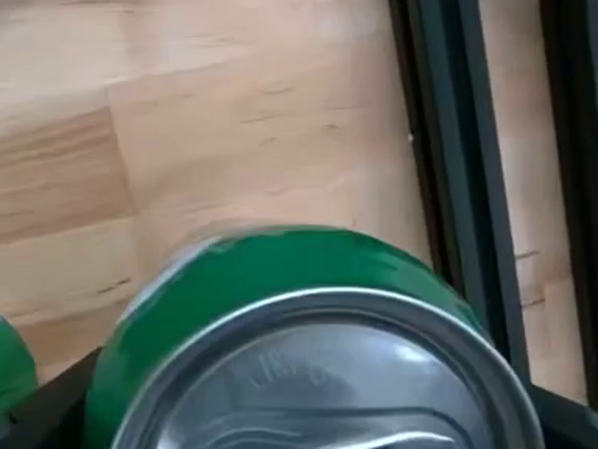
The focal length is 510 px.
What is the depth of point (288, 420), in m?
0.067
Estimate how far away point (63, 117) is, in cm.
16.2
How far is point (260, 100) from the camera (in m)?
0.169
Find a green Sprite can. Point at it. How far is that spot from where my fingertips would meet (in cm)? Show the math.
Where the fingertips would meet: pixel (292, 366), depth ≈ 10.9 cm
Green Sprite can: pixel (315, 431), depth ≈ 6.7 cm
Forward = object depth - fingertip depth = 6.7 - 10.9 = -4.2 cm
Right of the fingertips ≈ -0.1 cm
Down from the fingertips ≈ 0.1 cm
Distance = √(forward² + right² + down²) = √((-4.2)² + (-0.1)² + 0.1²) = 4.2 cm
